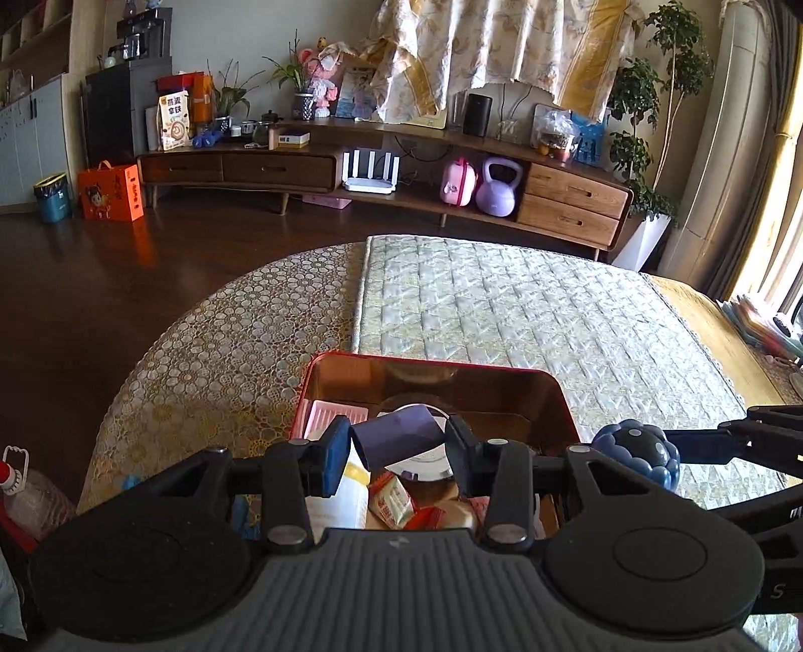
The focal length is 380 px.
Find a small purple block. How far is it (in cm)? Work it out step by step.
Location: (405, 433)
Edge pixels: (356, 450), (436, 422)
Span in pixels = √((436 − 356)² + (450 − 422)²) = 85 px
Real span ≈ 3.3 cm
Depth = focal length × real span / span in pixels = 380 × 3.3 / 85 = 14.8 cm
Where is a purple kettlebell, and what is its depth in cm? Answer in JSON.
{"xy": [495, 195], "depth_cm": 152.2}
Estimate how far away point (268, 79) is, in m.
1.534
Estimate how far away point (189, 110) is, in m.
1.572
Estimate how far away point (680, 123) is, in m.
1.222
